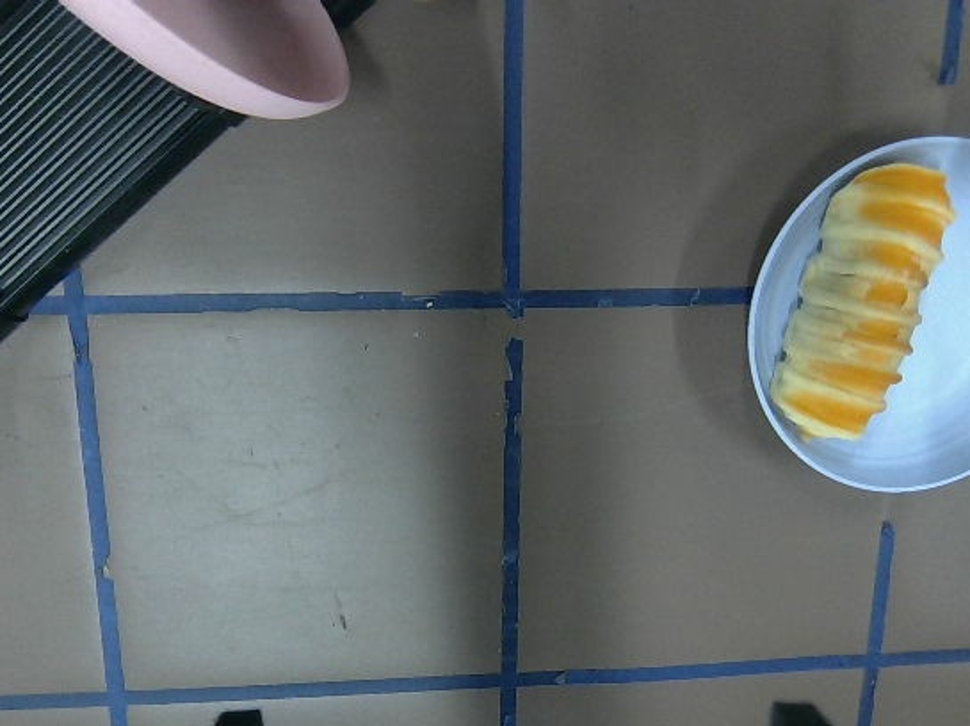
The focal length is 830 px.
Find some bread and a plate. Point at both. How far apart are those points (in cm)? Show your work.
Bread: pixel (846, 342), depth ~ 44.4 cm
Plate: pixel (942, 427), depth ~ 50.3 cm
Difference in the image plane ~ 9.9 cm
Depth difference = 50.3 - 44.4 = 5.9 cm
Distance = sqrt(difference in the image plane**2 + depth difference**2) = sqrt(9.9**2 + 5.9**2) = 11.5 cm
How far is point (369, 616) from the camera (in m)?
0.508
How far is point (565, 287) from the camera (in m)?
0.471
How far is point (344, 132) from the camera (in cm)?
44.2
